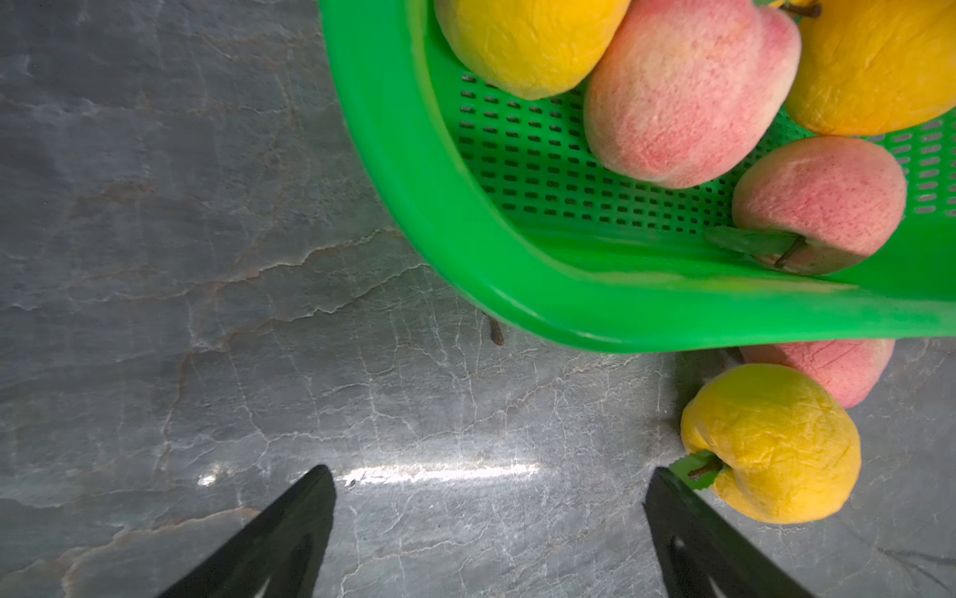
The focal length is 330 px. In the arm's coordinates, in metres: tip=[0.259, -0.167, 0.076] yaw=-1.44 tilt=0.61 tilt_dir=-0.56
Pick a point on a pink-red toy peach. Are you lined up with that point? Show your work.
Pink-red toy peach: at (844, 364)
Where the gripper would land if lowered vertically: (428, 410)
Offset right in the image ~ 0.209 m
Offset up in the image ~ 0.014 m
Image right, in the arm's axes = (cos(yaw), sin(yaw)) = (cos(-1.44), sin(-1.44)) = (0.130, -0.991)
Image up, in the arm's axes = (-sin(yaw), cos(yaw)) = (0.991, 0.130)
Move = offset right * image right + offset up * image up = 0.209 * (0.130, -0.991) + 0.014 * (0.991, 0.130) = (0.041, -0.205) m
Target = tip + move = (0.259, -0.167) + (0.041, -0.205) = (0.300, -0.372) m
Distance to move = sqrt(0.041**2 + (-0.205)**2) = 0.209 m
Lined up (within 0.02 m)? 0.209 >= 0.02, so no
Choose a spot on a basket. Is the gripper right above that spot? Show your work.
Basket: at (499, 177)
Where the gripper would land if lowered vertically: (428, 410)
Offset right in the image ~ 0.034 m
Offset up in the image ~ 0.102 m
Image right, in the arm's axes = (cos(yaw), sin(yaw)) = (cos(-1.44), sin(-1.44)) = (0.130, -0.991)
Image up, in the arm's axes = (-sin(yaw), cos(yaw)) = (0.991, 0.130)
Move = offset right * image right + offset up * image up = 0.034 * (0.130, -0.991) + 0.102 * (0.991, 0.130) = (0.106, -0.020) m
Target = tip + move = (0.259, -0.167) + (0.106, -0.020) = (0.365, -0.187) m
Distance to move = sqrt(0.106**2 + (-0.020)**2) = 0.108 m
Lined up (within 0.02 m)? 0.108 >= 0.02, so no
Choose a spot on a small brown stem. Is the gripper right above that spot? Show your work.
Small brown stem: at (798, 245)
Where the gripper would land if lowered vertically: (428, 410)
Offset right in the image ~ 0.198 m
Offset up in the image ~ 0.074 m
Image right, in the arm's axes = (cos(yaw), sin(yaw)) = (cos(-1.44), sin(-1.44)) = (0.130, -0.991)
Image up, in the arm's axes = (-sin(yaw), cos(yaw)) = (0.991, 0.130)
Move = offset right * image right + offset up * image up = 0.198 * (0.130, -0.991) + 0.074 * (0.991, 0.130) = (0.099, -0.187) m
Target = tip + move = (0.259, -0.167) + (0.099, -0.187) = (0.358, -0.354) m
Distance to move = sqrt(0.099**2 + (-0.187)**2) = 0.212 m
Lined up (within 0.02 m)? 0.212 >= 0.02, so no
